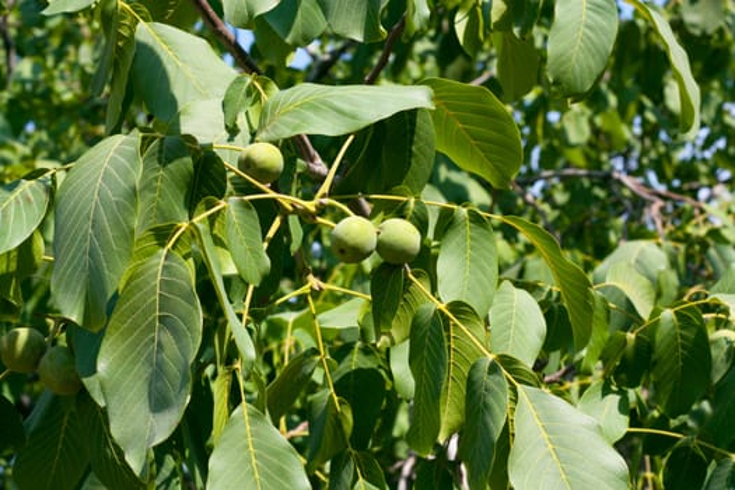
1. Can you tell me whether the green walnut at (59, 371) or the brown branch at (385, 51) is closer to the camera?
Closer: the green walnut
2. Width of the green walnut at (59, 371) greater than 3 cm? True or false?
true
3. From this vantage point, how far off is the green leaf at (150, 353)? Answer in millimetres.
1074 mm.
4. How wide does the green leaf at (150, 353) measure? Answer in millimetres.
71 mm or so.
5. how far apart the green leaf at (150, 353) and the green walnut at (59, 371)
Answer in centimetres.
About 14.5 cm.
